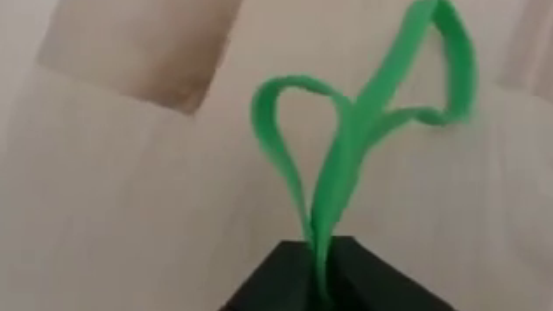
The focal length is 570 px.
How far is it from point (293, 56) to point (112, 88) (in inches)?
1.90

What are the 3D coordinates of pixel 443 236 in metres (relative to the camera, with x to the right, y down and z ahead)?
(0.040, 0.020, 0.137)

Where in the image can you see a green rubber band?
(361, 123)

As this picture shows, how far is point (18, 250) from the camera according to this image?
145 millimetres

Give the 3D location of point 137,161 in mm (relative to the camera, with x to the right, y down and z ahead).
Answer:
(-36, 2, 146)

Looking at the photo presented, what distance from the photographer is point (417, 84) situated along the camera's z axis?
0.142 m

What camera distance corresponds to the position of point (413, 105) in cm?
14.1

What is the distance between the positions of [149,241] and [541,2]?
11.5cm

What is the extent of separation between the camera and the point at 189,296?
0.140 metres

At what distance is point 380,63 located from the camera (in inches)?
5.64

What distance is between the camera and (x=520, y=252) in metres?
0.135

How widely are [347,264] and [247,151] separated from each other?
0.060 m

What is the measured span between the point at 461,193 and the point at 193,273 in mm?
69

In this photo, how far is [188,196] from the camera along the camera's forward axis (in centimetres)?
14.3

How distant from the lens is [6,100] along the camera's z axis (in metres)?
0.151
